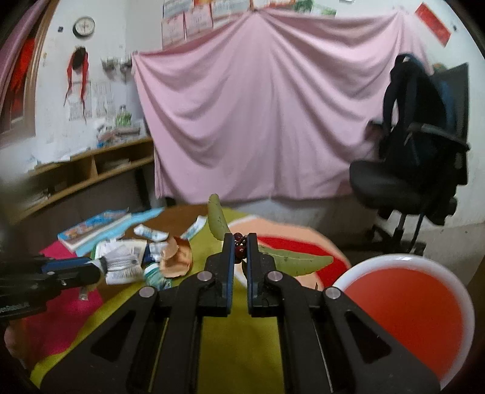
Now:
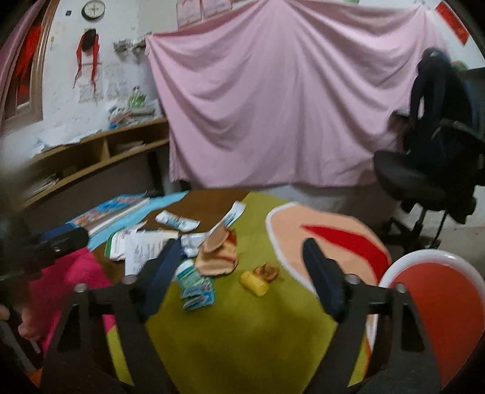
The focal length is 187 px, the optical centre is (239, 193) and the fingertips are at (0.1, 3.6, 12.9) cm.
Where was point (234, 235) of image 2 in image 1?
[189, 243]
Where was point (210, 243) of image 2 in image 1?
[169, 250]
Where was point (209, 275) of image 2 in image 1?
[168, 275]
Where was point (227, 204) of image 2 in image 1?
[194, 218]
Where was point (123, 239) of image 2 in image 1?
[105, 247]
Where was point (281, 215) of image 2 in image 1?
[238, 227]
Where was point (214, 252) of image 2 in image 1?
[173, 258]
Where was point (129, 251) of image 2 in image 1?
[109, 256]
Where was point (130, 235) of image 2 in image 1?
[110, 243]
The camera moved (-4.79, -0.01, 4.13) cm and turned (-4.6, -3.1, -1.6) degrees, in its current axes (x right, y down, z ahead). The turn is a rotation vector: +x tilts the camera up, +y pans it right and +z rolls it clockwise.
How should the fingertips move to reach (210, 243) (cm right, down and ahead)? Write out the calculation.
Same point in image 1: (169, 250)
Lens distortion: too large to triangulate
Depth by eye: about 18.6 cm
Right of the camera: about -2.9 cm
Down from the camera: about 5.2 cm
From the fingertips = (right, down, depth) - fingertips = (-2.9, 5.2, 18.6) - (0.1, 3.6, 12.9) = (-3.0, 1.6, 5.7) cm
Between the fingers? no
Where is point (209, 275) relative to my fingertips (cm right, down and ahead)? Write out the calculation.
Same point in image 1: (168, 275)
Lens distortion: too large to triangulate
Depth by eye: about 17.5 cm
Right of the camera: about -3.0 cm
Down from the camera: about 8.3 cm
From the fingertips = (right, down, depth) - fingertips = (-3.0, 8.3, 17.5) - (0.1, 3.6, 12.9) = (-3.1, 4.7, 4.6) cm
Between the fingers? no
